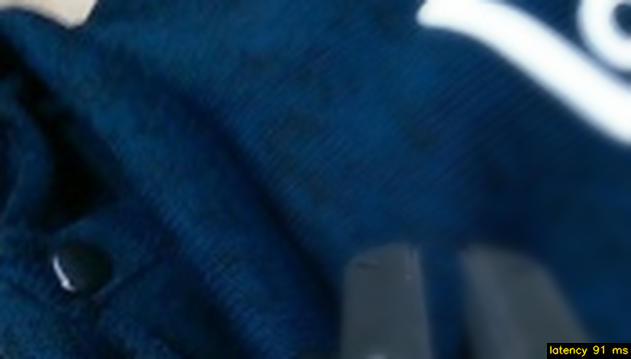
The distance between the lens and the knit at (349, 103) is fourteen centimetres.
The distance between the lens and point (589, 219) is thirteen centimetres.
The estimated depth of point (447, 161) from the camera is thirteen centimetres.
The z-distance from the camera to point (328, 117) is fourteen centimetres.
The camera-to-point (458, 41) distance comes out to fifteen centimetres.
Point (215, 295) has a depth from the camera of twelve centimetres.
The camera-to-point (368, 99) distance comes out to fourteen centimetres.
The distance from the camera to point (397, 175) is thirteen centimetres.
